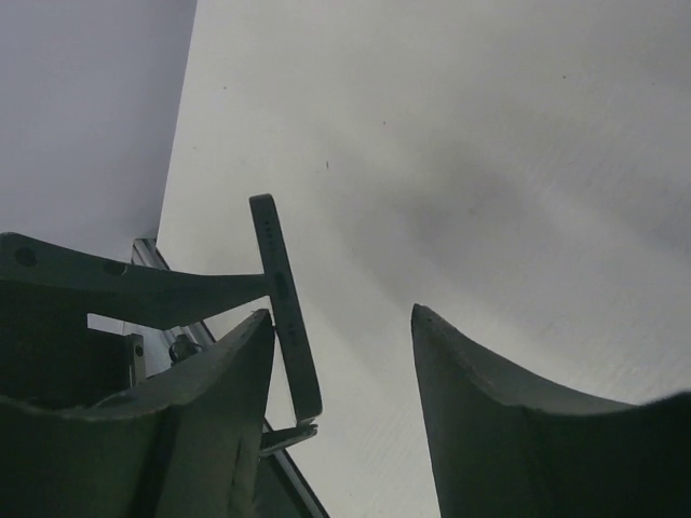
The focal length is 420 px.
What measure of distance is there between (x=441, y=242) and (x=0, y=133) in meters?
0.545

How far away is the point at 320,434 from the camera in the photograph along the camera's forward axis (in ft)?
1.251

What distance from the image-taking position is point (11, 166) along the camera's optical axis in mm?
525

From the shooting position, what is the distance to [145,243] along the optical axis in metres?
0.694

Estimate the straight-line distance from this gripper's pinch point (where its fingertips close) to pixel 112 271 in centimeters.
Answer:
10.9

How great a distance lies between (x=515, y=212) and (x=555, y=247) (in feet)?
0.095

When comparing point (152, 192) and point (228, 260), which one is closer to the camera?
point (228, 260)

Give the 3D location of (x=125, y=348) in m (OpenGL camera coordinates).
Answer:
(-0.120, -0.045, -0.228)

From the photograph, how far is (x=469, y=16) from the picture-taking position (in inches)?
9.52

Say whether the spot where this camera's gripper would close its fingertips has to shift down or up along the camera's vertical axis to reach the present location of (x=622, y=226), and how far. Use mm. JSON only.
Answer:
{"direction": "up", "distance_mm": 36}

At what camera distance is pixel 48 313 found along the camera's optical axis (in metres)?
0.175

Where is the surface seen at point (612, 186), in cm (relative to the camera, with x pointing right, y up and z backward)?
(12.6, 3.7, -19.8)

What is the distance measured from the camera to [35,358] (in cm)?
16.3

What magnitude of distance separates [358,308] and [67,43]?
47.4 centimetres

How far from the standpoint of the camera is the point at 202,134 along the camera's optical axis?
49.0 cm

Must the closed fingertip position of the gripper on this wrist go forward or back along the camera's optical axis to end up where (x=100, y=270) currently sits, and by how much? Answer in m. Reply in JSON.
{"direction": "forward", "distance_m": 0.032}

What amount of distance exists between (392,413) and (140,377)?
0.178 meters

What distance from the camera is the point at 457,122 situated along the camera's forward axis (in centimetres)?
25.4

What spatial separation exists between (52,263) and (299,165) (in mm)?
229

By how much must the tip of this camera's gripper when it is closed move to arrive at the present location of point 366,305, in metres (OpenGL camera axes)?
(0.017, -0.014, -0.174)

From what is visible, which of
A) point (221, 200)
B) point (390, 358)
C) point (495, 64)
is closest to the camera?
point (495, 64)

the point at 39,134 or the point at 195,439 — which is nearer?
the point at 195,439

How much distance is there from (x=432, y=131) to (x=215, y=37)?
0.314m

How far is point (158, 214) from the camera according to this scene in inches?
27.16

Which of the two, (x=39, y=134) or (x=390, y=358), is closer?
(x=390, y=358)

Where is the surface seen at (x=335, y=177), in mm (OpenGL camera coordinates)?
(-9, 69, -336)

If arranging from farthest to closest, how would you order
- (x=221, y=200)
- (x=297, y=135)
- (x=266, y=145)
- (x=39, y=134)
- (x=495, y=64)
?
(x=39, y=134) → (x=221, y=200) → (x=266, y=145) → (x=297, y=135) → (x=495, y=64)
